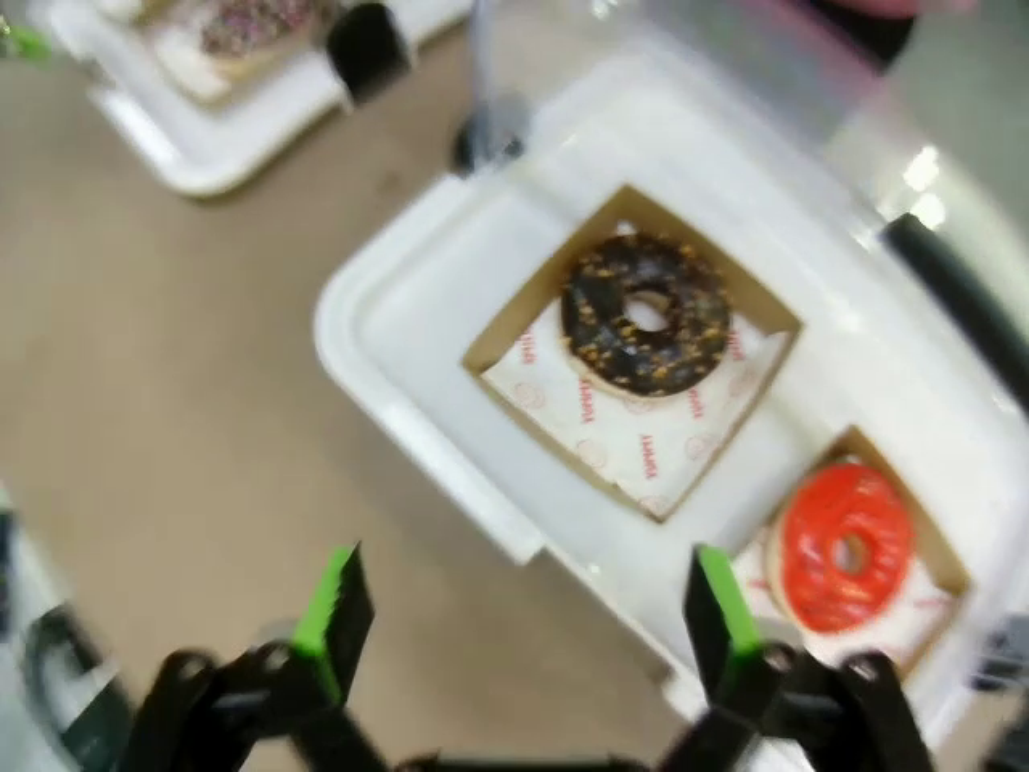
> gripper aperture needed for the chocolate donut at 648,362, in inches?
3.5 inches, roughly.
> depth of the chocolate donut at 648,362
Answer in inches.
I'd say 11.2 inches.
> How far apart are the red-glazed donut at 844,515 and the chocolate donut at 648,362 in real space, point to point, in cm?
Approximately 13.1 centimetres.
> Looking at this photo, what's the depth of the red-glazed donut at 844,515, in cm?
About 26.3 centimetres.
